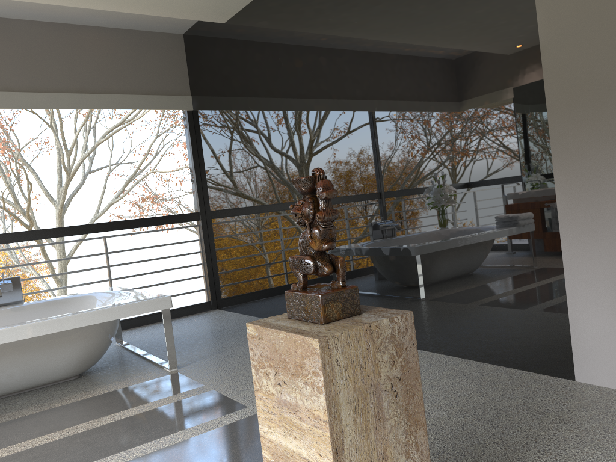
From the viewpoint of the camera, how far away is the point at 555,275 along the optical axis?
2.58 m

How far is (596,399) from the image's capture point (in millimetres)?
2320

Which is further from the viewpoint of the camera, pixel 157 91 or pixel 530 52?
pixel 157 91

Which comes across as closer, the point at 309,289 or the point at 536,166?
the point at 309,289

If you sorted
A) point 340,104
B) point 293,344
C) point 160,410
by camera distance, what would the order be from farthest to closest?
point 340,104
point 160,410
point 293,344

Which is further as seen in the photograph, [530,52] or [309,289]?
[530,52]

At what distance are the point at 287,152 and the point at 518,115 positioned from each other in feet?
6.92

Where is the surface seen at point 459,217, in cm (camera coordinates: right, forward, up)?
(86, 301, 5)

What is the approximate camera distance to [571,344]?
2552 millimetres

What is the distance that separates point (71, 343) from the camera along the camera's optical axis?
3.47 meters

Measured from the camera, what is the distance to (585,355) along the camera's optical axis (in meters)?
2.50

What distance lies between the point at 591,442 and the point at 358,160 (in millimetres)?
2212

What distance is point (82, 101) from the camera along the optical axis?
5111mm

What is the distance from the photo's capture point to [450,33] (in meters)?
2.91

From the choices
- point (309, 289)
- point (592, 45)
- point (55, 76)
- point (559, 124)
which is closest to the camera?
point (309, 289)

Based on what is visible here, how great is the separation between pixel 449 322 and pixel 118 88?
399cm

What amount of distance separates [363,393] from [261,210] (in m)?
3.68

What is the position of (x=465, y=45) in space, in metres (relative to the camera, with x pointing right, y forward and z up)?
(0.84, 2.84, 0.96)

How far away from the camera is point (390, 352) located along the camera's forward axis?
4.11ft

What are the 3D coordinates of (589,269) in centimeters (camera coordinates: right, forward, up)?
(129, 244, -20)

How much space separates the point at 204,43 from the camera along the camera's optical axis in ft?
17.6

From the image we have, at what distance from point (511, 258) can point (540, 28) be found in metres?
1.13

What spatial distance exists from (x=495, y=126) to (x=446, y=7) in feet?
2.40
